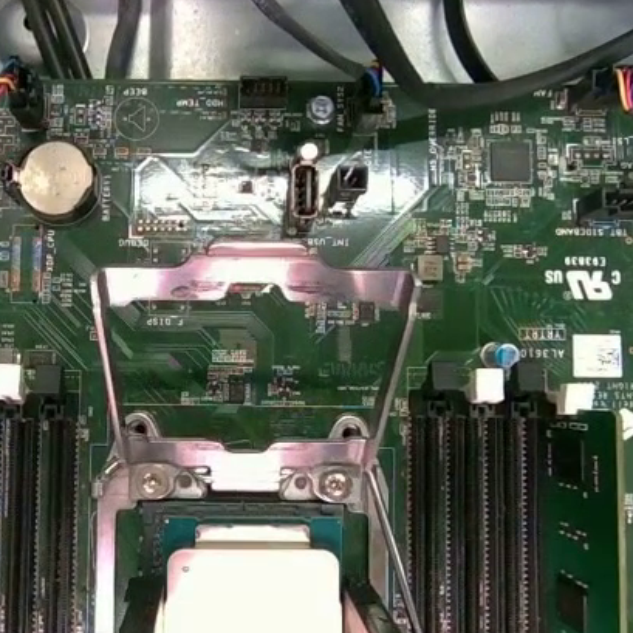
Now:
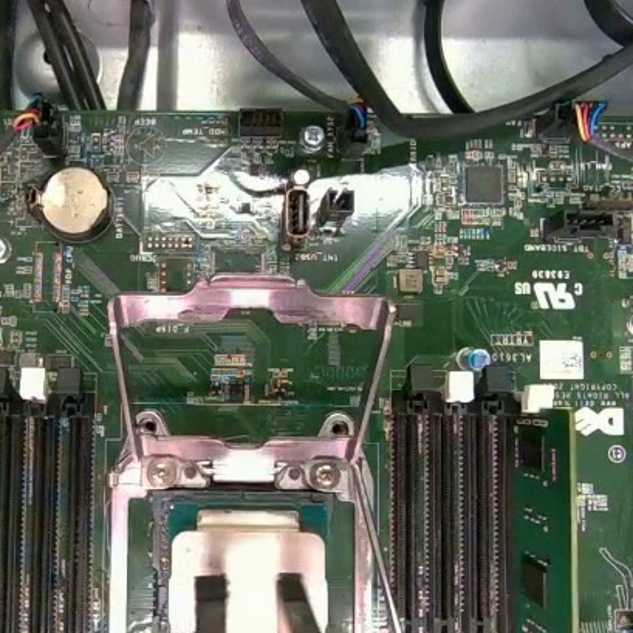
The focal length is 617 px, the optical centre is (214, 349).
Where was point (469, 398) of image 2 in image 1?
[499, 398]
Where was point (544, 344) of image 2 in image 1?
[577, 338]
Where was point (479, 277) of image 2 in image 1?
[505, 265]
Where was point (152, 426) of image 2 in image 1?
[142, 428]
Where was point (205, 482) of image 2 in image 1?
[201, 491]
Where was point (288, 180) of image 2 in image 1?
[294, 156]
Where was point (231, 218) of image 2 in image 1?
[230, 199]
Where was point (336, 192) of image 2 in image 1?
[348, 169]
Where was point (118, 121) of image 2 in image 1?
[105, 91]
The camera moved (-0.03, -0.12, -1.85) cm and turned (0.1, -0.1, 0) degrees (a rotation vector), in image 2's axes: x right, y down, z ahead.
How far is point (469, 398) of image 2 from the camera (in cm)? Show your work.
In image 1: (499, 398)
Lens distortion: small
With the camera's turn undone = (499, 398) rotated by (-0.1, 0.1, 0) degrees = (500, 399)
Shift in x = 500 - 469 = 31 px
Pixels from centre = 500 - 214 = 286 px
Depth = (focal length * move right - pixels from centre * move ahead) / shift = (617 * (-0.03) - 286 * (-1.85)) / 31 = (-18.51 - (-529.1)) / 31 = 510.59 / 31 = 16.5 cm
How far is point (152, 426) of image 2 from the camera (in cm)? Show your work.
In image 1: (142, 428)
Lens distortion: small
With the camera's turn undone = (142, 428) rotated by (-0.1, 0.1, 0) degrees = (143, 429)
Shift in x = 143 - 152 = -9 px, too small to triangulate
Depth by eye ≈ 18.2 cm
